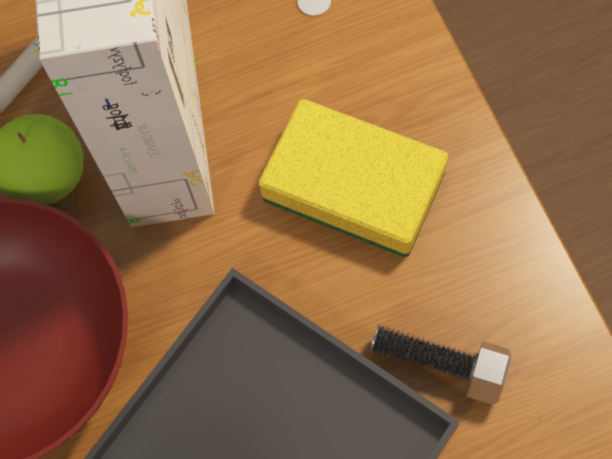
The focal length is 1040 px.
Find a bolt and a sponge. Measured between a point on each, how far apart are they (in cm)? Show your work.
Bolt: at (474, 367), depth ≈ 61.6 cm
Sponge: at (353, 177), depth ≈ 66.1 cm
Difference in the image plane ≈ 13.5 cm
Depth difference = 66.1 - 61.6 = 4.5 cm
Distance = √(difference in the image plane² + depth difference²) = √(13.5² + 4.5²) = 14.2 cm
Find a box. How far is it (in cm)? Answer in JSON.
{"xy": [132, 99], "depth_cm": 53.5}
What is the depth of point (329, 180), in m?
0.661
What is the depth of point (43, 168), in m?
0.651
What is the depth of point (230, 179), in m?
0.696
